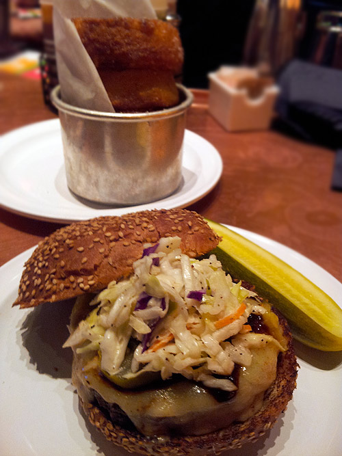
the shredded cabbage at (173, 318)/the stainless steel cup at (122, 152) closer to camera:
The shredded cabbage
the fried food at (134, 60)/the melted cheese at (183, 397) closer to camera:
The melted cheese
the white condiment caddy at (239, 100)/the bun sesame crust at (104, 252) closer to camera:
The bun sesame crust
